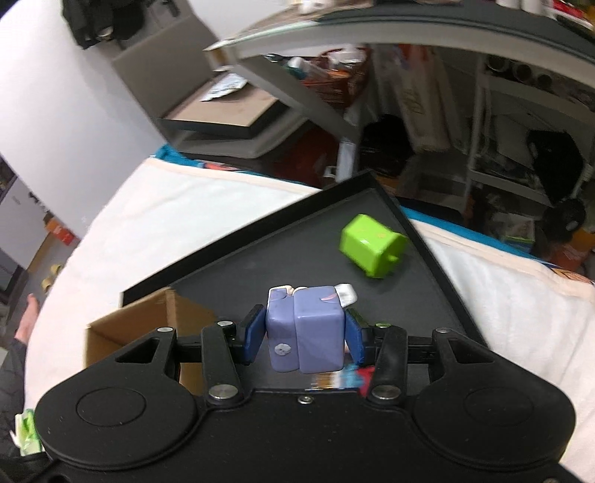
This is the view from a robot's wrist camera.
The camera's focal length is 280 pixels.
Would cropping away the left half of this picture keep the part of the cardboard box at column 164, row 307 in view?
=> no
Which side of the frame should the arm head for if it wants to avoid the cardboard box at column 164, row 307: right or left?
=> right
